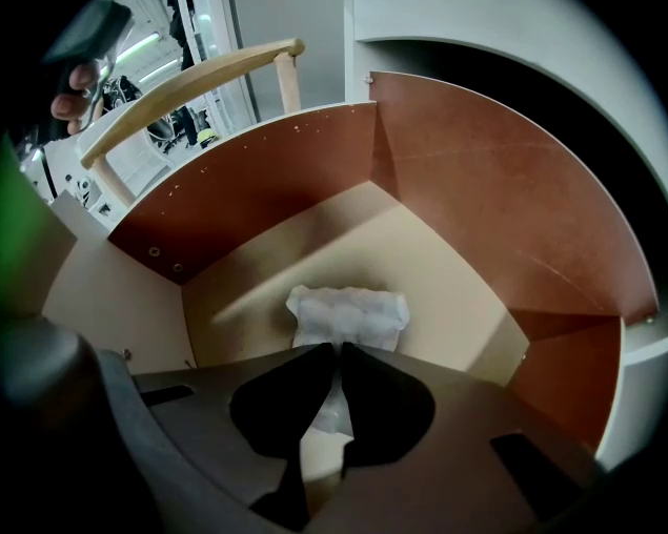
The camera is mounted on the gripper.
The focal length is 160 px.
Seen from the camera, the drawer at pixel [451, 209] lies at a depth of 12 cm.
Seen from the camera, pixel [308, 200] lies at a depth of 17 cm.
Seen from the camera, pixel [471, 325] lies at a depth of 11 cm.
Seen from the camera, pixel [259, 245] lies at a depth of 16 cm.
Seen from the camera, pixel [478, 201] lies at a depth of 10 cm.
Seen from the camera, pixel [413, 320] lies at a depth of 12 cm.
